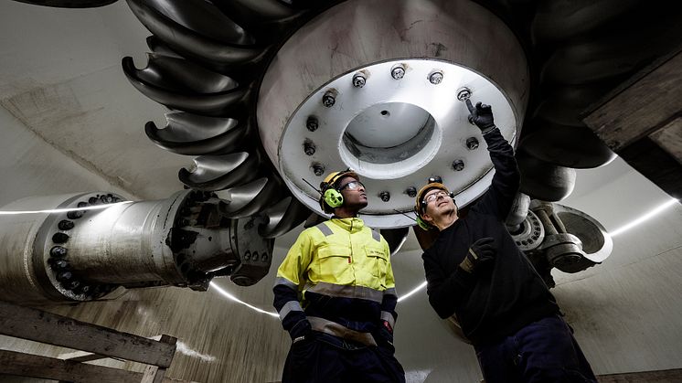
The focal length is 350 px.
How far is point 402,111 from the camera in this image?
162cm

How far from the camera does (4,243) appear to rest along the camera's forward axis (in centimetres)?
177

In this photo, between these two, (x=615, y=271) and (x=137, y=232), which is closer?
(x=137, y=232)

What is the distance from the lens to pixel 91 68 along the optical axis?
1.97 meters

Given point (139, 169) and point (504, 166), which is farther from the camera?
point (139, 169)

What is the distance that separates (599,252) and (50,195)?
3366 mm

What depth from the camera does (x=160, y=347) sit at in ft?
6.31

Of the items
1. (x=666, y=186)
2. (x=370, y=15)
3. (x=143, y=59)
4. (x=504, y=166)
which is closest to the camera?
(x=666, y=186)

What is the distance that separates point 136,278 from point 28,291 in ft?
1.80

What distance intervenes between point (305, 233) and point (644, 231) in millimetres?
2278

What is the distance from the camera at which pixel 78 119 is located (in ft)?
6.82

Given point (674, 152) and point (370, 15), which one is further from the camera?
point (370, 15)

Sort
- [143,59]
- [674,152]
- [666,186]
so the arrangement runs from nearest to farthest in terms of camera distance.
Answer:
[674,152] → [666,186] → [143,59]

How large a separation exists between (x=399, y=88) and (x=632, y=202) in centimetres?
217

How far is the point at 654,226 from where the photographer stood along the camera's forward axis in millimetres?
2219

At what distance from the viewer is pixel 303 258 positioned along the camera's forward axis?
4.48 feet

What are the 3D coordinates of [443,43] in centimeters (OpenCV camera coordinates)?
(31, -45, 106)

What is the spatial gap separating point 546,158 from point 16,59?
8.67 feet

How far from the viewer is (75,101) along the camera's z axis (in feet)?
6.63

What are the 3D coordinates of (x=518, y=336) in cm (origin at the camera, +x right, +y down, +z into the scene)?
(55, 45, 109)

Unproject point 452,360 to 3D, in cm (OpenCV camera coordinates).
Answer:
(88, 134, 277)

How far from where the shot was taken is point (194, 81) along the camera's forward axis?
126cm

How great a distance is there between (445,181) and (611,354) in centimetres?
164
